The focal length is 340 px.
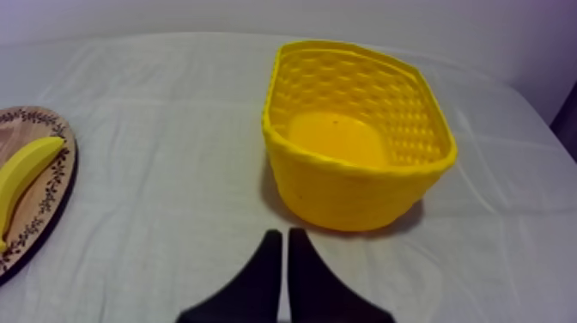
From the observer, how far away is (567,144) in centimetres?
69.7

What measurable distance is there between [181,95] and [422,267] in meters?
0.375

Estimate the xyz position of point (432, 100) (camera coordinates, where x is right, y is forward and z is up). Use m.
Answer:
(0.146, 0.339, 0.067)

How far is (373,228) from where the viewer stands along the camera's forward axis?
315 millimetres

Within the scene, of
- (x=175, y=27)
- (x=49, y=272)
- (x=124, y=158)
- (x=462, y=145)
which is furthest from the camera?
(x=175, y=27)

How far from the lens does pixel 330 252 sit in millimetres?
304

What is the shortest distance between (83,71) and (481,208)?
0.630m

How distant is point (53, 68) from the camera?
1.487 ft

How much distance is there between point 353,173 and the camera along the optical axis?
247 mm

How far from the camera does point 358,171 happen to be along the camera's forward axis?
24.5cm

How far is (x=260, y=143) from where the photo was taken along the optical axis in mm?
396

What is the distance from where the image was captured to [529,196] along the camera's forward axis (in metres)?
0.414

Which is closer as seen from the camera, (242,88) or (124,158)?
(124,158)

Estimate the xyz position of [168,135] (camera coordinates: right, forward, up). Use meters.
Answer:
(-0.156, 0.381, 0.033)

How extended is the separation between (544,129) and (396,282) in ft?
1.838

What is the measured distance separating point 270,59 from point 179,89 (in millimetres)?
172

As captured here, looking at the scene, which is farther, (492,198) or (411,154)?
(492,198)
